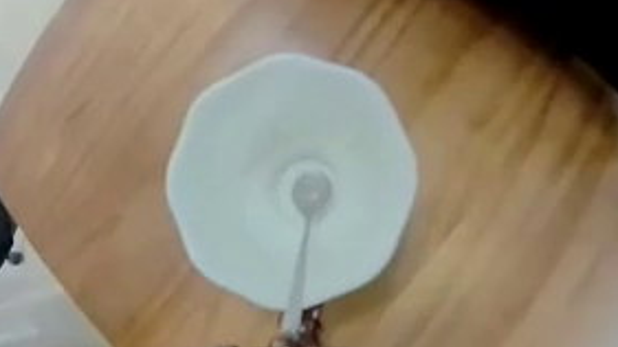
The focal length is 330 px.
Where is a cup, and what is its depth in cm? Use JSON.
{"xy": [229, 194], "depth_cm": 14.5}
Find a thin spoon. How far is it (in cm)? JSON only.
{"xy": [300, 249], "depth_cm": 13.9}
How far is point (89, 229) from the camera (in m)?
0.252
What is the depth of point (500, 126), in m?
0.190
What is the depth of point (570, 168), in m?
0.178
